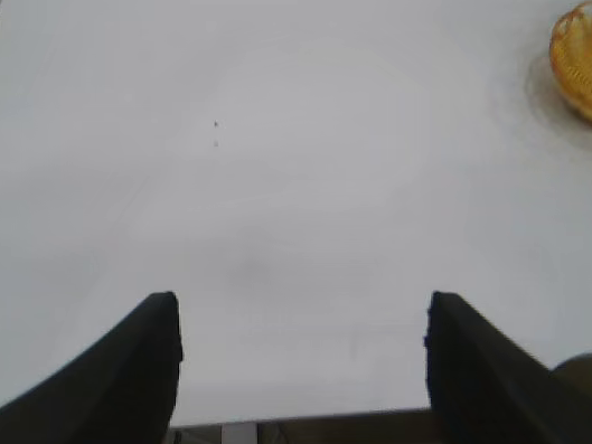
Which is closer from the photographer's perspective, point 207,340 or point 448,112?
point 207,340

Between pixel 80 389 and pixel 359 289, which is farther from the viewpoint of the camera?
pixel 359 289

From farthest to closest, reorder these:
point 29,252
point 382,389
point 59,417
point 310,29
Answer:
1. point 310,29
2. point 29,252
3. point 382,389
4. point 59,417

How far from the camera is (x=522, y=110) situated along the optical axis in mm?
432

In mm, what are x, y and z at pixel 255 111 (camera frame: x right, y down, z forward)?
(-31, -85, 443)

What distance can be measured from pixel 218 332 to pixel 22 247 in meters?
0.15

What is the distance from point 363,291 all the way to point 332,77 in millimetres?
179

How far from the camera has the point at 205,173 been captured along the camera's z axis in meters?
0.42

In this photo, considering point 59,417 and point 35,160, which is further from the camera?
point 35,160

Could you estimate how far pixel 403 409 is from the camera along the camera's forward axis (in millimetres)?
340

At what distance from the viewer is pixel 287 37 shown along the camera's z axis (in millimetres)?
477

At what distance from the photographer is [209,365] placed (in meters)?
0.36

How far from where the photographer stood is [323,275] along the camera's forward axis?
1.243 ft

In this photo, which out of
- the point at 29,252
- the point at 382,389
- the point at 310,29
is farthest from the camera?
the point at 310,29

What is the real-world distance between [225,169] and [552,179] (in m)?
0.23

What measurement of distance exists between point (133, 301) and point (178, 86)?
0.584ft

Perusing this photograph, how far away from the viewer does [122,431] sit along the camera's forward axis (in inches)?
3.56

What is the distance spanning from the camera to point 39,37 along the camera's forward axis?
1.603 ft

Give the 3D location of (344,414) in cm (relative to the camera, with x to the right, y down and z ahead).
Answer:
(2.8, 11.2, 34.2)

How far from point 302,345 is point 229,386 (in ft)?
0.16

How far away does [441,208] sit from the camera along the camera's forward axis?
15.65 inches

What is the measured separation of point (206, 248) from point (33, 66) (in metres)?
0.23

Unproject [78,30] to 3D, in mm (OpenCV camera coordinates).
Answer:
(-184, -162, 491)
